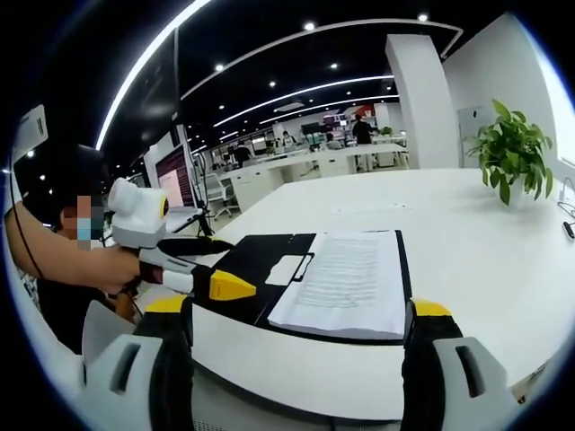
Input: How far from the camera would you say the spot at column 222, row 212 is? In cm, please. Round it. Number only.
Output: 344
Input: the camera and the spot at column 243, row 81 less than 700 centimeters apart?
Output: yes
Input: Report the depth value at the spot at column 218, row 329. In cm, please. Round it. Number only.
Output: 28
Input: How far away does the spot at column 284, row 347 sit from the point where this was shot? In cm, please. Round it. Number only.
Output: 23
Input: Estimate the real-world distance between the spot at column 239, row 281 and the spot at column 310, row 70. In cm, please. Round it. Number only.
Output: 495
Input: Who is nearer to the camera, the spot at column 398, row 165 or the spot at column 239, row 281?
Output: spot at column 239, row 281
